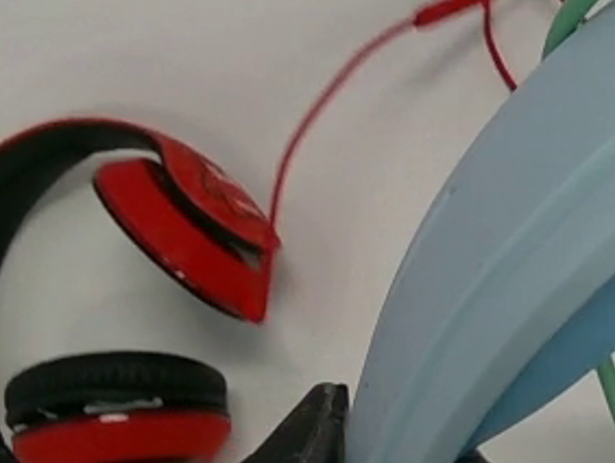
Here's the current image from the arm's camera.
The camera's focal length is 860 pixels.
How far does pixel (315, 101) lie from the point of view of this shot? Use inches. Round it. 16 inches
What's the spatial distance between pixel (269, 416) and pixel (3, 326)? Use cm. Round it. 15 centimetres
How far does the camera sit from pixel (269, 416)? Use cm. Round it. 39 centimetres
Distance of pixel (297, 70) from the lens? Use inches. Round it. 16 inches
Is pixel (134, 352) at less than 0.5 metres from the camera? Yes
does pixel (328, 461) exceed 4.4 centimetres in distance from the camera Yes
